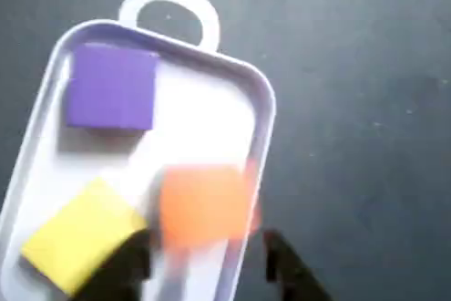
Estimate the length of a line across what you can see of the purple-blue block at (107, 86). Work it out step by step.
Physical size ≈ 2.3 cm
Edges: (69, 83), (154, 91)
Size in pixels = √((154 - 69)² + (91 - 83)²) = 85 px
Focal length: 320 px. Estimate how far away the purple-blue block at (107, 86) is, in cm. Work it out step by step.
Distance from the camera = focal length · physical size / size in pixels = 320 · 2.3 / 85 = 8.7 cm
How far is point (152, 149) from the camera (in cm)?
10.9
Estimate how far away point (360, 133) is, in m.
0.134
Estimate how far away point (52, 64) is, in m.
0.092
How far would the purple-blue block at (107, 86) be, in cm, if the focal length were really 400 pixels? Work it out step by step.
Distance from the camera = focal length · physical size / size in pixels = 400 · 2.3 / 85 = 10.8 cm
